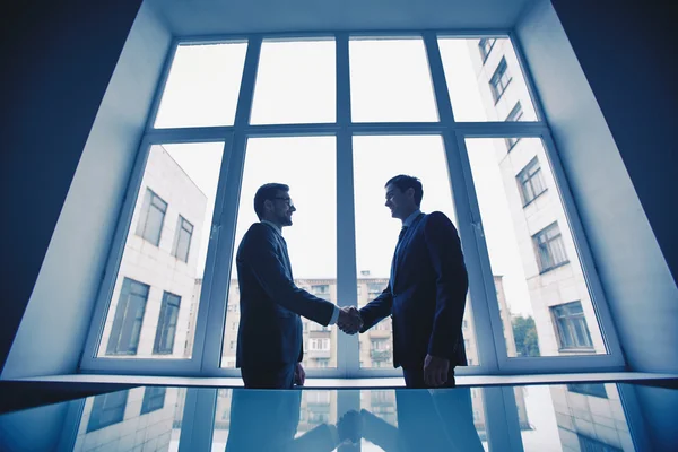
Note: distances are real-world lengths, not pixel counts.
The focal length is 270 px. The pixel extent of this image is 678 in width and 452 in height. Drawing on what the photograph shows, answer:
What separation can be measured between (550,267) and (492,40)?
91.1 inches

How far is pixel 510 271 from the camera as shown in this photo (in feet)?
6.31

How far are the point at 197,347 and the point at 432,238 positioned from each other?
63.4 inches

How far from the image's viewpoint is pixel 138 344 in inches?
73.4

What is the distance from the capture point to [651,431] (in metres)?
0.38

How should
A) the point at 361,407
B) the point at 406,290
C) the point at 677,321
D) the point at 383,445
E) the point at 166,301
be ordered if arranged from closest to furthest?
1. the point at 383,445
2. the point at 361,407
3. the point at 406,290
4. the point at 677,321
5. the point at 166,301

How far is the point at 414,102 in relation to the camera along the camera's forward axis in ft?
8.07

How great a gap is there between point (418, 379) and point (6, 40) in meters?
3.61

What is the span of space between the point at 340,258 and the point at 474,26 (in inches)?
104

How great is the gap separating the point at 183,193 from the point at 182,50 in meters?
1.59

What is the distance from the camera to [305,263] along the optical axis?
6.25 ft

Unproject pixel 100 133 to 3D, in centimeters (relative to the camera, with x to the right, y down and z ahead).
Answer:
(-168, -65, 190)

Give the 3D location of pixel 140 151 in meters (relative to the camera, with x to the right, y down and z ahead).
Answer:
(-1.63, -0.61, 2.23)

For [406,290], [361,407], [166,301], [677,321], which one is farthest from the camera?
[166,301]

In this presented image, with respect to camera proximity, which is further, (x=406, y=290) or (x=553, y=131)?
(x=553, y=131)

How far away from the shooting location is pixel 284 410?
49cm

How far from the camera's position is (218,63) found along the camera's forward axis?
107 inches

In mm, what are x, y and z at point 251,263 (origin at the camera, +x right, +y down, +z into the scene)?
(-402, 174, 1244)

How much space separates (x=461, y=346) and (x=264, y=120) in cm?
221

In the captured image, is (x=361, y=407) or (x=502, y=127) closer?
(x=361, y=407)

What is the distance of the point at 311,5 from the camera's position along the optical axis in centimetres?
247

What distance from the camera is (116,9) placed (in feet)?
7.25

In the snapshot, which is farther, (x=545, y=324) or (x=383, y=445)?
(x=545, y=324)
